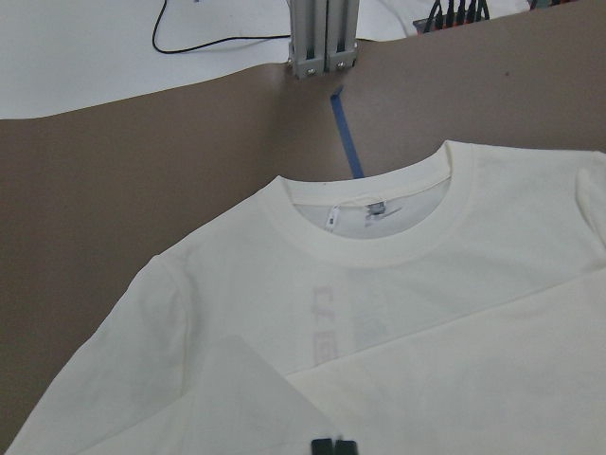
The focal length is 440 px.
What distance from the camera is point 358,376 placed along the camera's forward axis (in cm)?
34.5

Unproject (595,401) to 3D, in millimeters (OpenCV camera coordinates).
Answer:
(221, 130, 332)

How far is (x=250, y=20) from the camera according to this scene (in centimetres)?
66.1

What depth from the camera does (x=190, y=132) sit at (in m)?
0.449

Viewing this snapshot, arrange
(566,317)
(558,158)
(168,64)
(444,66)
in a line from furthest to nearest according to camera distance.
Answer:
1. (168,64)
2. (444,66)
3. (558,158)
4. (566,317)

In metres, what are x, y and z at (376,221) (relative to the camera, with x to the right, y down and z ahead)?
(0.066, -0.008, 0.401)

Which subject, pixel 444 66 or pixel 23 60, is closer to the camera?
pixel 444 66

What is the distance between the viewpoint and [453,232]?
0.395 metres

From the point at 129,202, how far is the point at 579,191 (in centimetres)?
42.3

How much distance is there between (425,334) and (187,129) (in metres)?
0.302

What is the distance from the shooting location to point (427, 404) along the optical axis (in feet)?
1.097

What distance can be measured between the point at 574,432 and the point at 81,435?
368 millimetres

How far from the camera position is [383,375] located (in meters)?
0.344

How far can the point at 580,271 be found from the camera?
376mm

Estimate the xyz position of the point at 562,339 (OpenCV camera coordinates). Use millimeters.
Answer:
(208, 88, 353)

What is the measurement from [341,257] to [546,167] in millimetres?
218

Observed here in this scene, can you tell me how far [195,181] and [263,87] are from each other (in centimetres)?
13.0

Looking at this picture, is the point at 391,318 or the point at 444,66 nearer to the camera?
the point at 391,318

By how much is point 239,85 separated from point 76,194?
198 mm

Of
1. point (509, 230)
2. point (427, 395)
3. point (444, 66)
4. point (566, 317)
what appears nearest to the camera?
point (427, 395)

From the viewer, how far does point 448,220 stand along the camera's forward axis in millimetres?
400

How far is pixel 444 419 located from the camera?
0.329 meters
